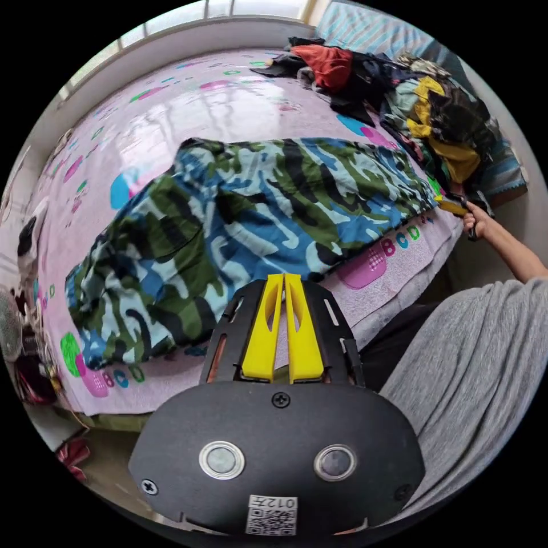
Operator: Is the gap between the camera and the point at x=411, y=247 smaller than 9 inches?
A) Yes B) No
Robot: B
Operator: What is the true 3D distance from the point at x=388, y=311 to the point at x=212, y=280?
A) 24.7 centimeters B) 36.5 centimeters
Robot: B
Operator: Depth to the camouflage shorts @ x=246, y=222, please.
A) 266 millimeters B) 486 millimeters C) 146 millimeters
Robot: A
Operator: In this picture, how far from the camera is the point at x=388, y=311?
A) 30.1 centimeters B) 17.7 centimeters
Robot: A
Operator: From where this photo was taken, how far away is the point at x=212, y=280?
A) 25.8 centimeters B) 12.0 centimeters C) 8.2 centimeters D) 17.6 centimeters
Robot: A
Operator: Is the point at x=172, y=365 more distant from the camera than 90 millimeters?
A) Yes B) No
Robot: A
